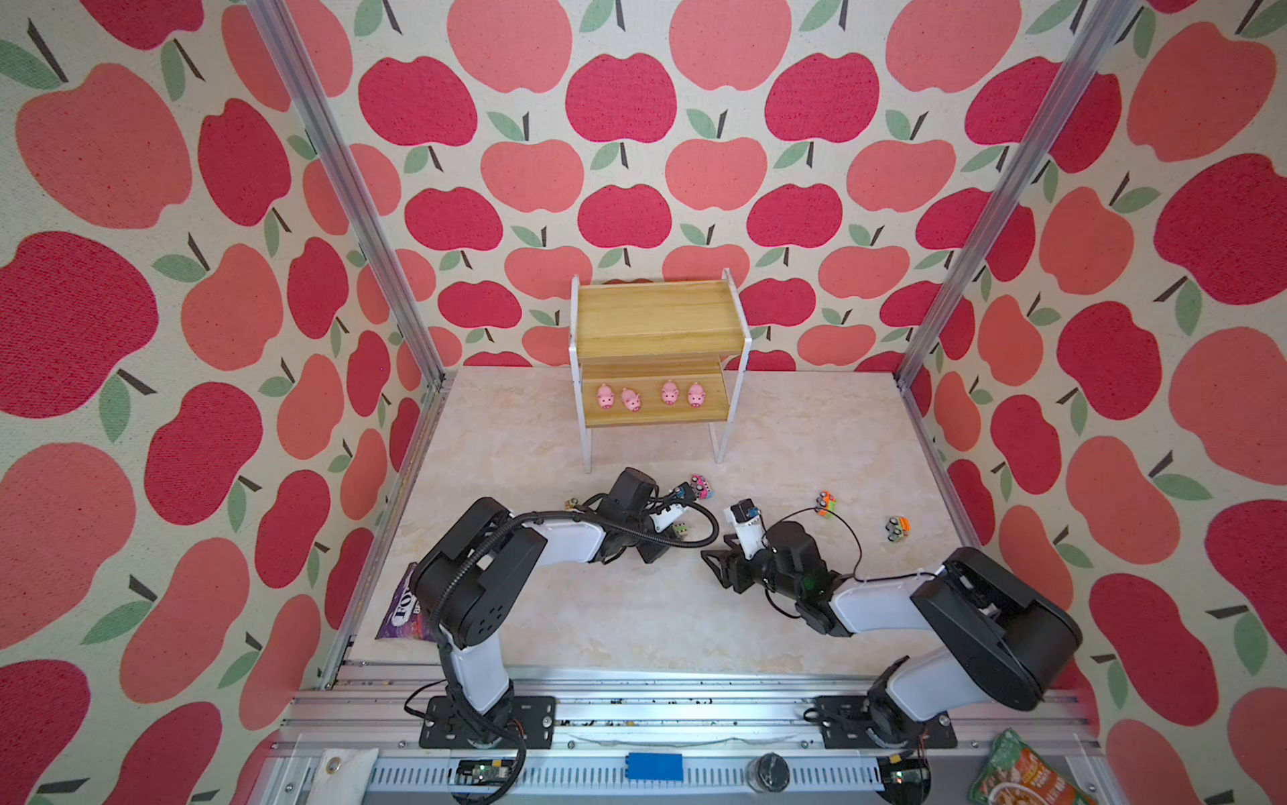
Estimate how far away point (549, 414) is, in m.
1.15
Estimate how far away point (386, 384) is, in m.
1.06
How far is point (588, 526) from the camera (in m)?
0.67
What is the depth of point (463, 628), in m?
0.48
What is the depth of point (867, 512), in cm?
98.9
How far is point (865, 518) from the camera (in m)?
0.99
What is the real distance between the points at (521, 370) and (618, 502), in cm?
60.8
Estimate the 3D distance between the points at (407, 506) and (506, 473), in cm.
20.7
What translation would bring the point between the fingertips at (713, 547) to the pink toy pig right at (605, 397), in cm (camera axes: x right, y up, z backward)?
-20.2, 27.9, -3.6
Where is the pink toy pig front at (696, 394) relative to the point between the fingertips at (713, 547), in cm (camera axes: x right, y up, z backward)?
-2.8, 28.6, -4.3
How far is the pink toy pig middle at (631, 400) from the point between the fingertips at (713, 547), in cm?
31.3
